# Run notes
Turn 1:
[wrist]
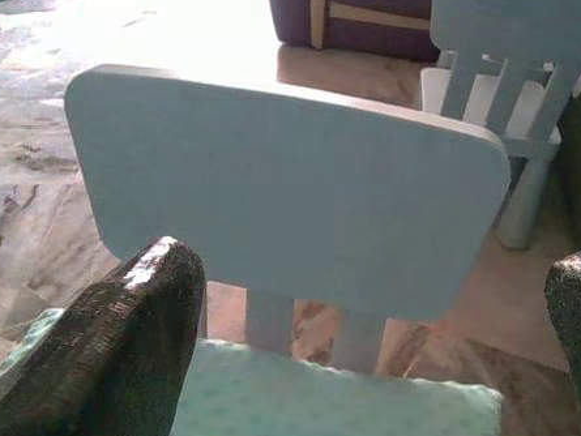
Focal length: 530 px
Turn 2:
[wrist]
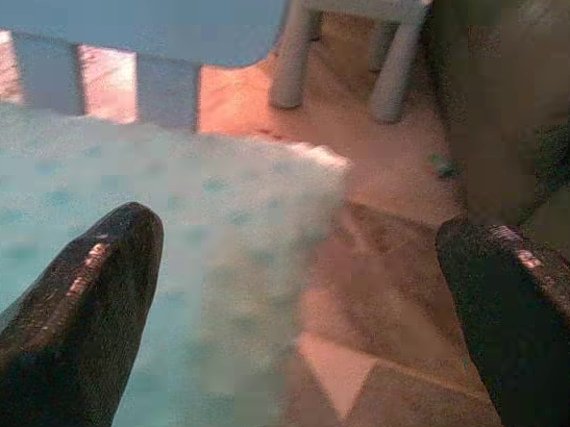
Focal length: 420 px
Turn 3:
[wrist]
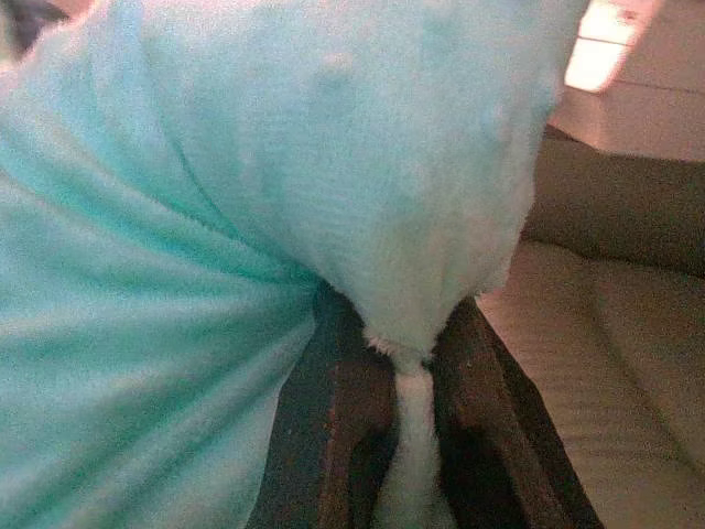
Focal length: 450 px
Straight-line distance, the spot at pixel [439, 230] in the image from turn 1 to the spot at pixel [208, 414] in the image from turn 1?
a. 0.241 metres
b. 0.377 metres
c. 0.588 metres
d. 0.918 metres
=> a.
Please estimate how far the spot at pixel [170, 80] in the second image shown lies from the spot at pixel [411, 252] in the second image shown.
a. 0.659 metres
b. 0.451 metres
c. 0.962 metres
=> a.
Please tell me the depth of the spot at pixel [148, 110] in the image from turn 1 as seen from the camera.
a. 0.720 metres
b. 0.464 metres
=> b.
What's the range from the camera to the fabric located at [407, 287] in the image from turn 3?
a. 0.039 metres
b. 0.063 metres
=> b.
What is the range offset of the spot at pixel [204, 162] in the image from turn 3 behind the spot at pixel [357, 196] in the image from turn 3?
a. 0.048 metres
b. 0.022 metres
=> b.
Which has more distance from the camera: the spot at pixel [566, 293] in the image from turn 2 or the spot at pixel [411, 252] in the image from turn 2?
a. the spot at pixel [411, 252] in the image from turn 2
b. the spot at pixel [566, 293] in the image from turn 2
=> a.
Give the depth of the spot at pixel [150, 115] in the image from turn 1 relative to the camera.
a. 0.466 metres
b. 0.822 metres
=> a.
